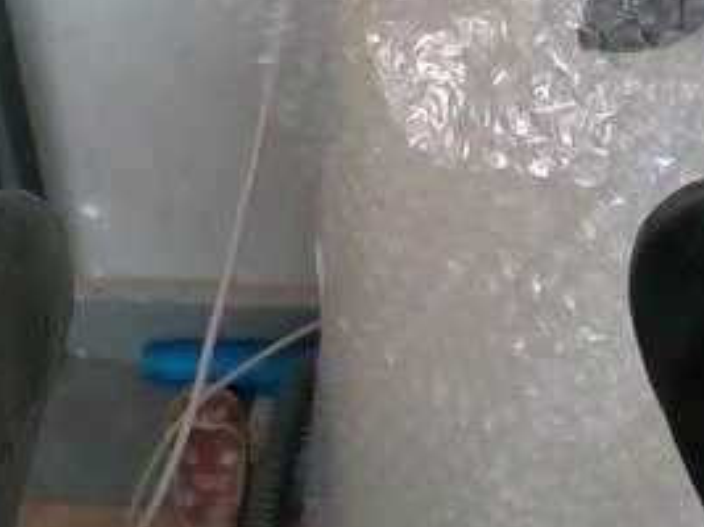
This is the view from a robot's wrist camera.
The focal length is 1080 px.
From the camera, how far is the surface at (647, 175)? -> approx. 27.3 centimetres
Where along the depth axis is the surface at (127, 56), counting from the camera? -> approx. 90.3 centimetres
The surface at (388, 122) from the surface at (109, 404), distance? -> approx. 85.8 centimetres
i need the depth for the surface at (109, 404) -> approx. 108.2 centimetres
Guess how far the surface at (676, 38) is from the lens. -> approx. 25.2 centimetres
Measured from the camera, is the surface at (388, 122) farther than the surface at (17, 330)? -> yes
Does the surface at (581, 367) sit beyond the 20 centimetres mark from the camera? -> yes
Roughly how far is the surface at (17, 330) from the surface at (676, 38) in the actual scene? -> approx. 20.3 centimetres
